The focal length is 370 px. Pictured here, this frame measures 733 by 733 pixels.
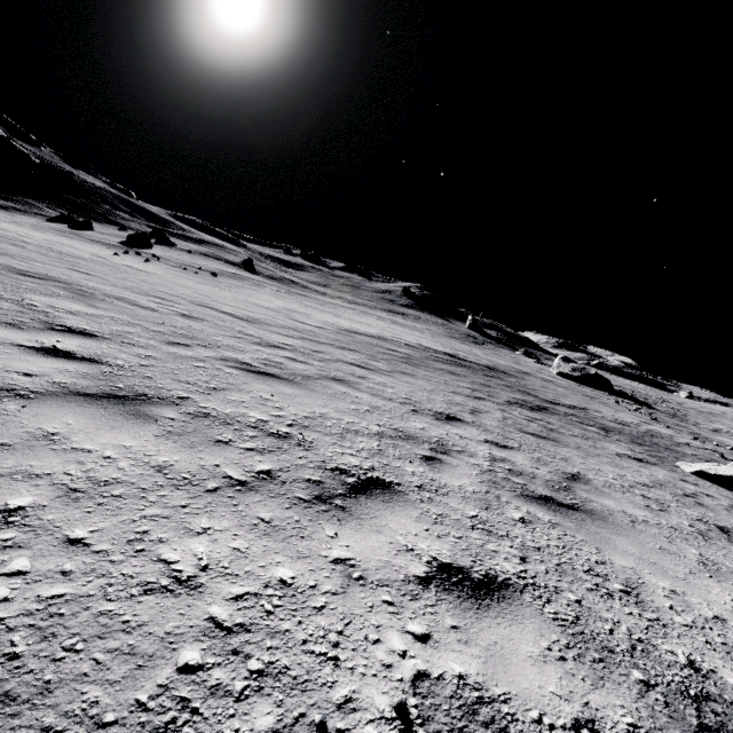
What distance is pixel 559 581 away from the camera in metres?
2.48

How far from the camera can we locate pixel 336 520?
2334mm

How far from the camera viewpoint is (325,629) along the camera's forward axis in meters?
1.51

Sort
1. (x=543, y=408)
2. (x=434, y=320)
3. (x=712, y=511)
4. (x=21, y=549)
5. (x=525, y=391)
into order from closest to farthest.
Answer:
(x=21, y=549) → (x=712, y=511) → (x=543, y=408) → (x=525, y=391) → (x=434, y=320)

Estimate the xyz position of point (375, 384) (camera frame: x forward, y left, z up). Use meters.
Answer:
(7.62, -0.18, -0.37)

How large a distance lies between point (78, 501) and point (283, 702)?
1350mm

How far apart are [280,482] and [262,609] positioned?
1093 mm

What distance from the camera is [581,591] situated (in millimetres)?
2443

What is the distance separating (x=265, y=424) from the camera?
140 inches

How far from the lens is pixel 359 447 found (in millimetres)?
3766

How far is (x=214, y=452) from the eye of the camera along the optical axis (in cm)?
268

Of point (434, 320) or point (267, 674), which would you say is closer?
point (267, 674)

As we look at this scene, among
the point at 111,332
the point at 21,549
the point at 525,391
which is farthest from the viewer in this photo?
the point at 525,391

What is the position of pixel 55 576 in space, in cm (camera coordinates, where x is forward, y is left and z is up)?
(136, 115, -78)

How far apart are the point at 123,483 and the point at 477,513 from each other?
2605 millimetres

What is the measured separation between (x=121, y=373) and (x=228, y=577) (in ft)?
9.31

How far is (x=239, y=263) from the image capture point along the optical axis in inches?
1866

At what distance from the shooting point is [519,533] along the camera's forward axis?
3023 mm

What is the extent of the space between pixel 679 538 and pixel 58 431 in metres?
6.13

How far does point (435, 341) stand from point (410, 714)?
93.7 ft

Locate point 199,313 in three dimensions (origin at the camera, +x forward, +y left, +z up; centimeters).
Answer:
(937, 426, 136)

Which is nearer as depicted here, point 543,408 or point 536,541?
point 536,541

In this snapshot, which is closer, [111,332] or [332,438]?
[332,438]
